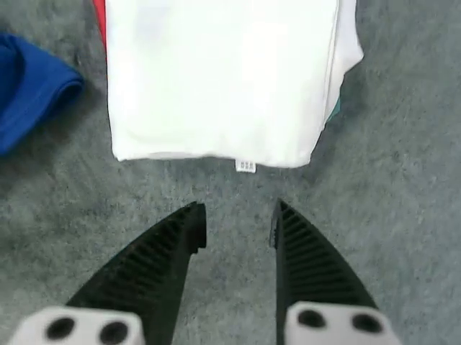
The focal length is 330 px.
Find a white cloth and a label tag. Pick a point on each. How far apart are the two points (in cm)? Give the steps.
White cloth: at (235, 79), depth ≈ 22.3 cm
Label tag: at (242, 167), depth ≈ 23.4 cm
Gap in the image plane ≈ 6.0 cm
Depth gap = 23.4 − 22.3 = 1.1 cm
Total distance = √(gap in the image plane² + depth gap²) = √(6.0² + 1.1²) = 6.1 cm
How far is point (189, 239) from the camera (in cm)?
12.1
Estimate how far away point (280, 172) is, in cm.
29.3
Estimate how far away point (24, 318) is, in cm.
27.7
